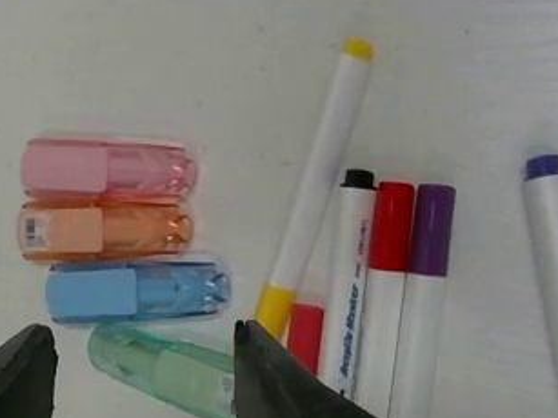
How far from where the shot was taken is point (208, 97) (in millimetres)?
290

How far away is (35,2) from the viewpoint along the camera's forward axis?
0.328 meters

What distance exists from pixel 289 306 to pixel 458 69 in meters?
0.101

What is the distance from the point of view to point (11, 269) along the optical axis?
32.8cm

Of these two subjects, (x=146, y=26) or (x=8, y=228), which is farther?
(x=8, y=228)

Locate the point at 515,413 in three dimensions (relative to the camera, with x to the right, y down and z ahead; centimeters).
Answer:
(7.5, 6.6, 24.1)

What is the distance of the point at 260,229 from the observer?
27.8 centimetres

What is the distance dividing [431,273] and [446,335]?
22mm

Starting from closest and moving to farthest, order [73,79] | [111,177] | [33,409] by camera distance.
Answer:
[33,409] < [111,177] < [73,79]

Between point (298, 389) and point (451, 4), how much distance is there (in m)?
0.185

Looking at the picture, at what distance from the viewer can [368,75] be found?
265 millimetres

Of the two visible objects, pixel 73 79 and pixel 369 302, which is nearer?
pixel 369 302

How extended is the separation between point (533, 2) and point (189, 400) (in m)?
0.189

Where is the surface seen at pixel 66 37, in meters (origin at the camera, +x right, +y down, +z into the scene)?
(-0.096, -0.078, 0.320)

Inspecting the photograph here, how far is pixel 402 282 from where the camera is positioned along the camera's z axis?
10.10 inches

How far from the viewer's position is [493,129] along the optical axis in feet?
0.812

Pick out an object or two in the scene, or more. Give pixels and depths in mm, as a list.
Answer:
- green case (162,368): 292 mm
- yellow-capped marker (317,195): 270 mm

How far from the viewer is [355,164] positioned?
0.869 feet
